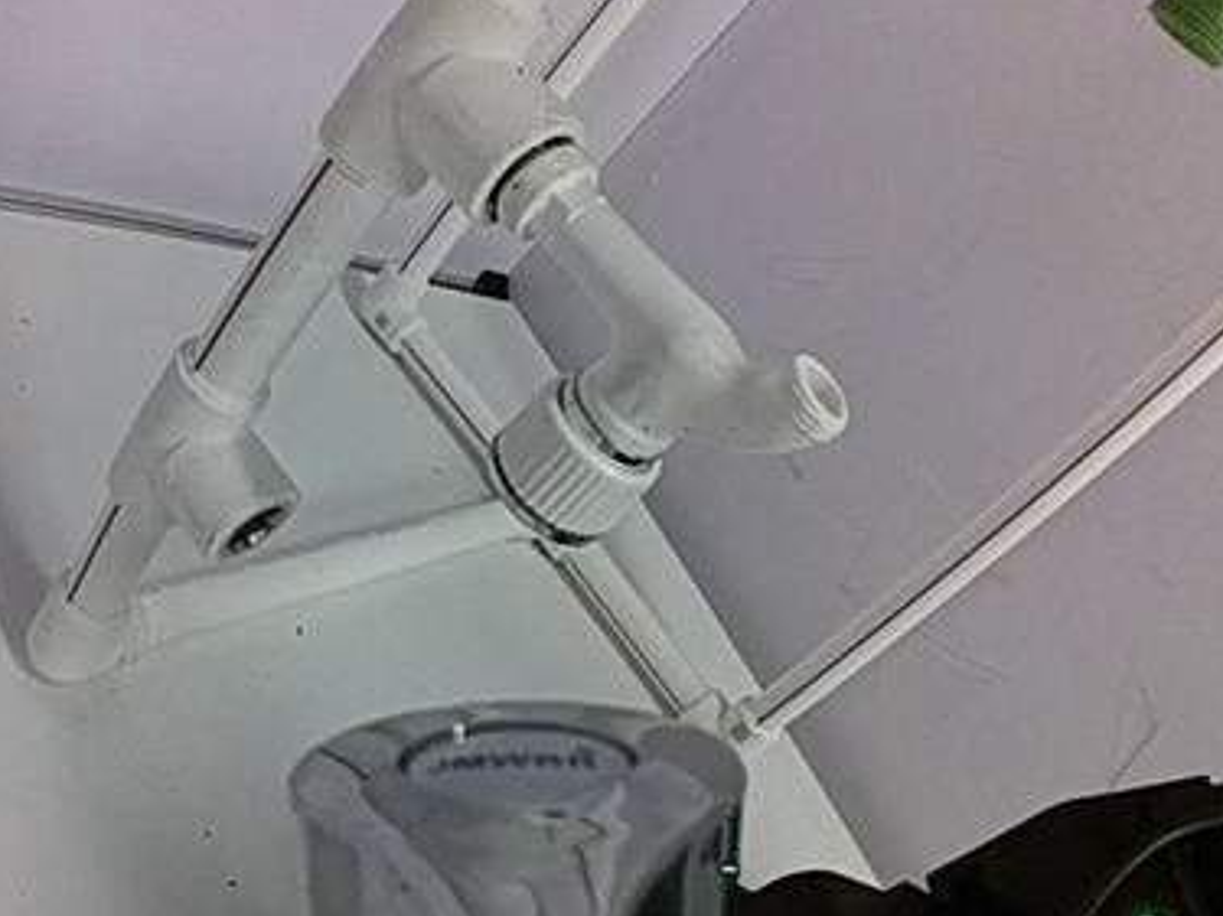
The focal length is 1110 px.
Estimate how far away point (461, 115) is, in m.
0.254
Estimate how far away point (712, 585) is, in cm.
84.7
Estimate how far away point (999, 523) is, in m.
0.555
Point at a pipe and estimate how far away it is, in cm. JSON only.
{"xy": [937, 591], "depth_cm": 58.3}
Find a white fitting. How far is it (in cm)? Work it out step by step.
Position in the image: (676, 376)
Endpoints: (583, 408), (689, 288)
Size in the image = sqrt((689 - 583)**2 + (408 - 288)**2) = 160 px
Actual size ~ 3.8 cm
Distance = focal length * actual size / size in the image = 1110 * 3.8 / 160 = 26.4 cm
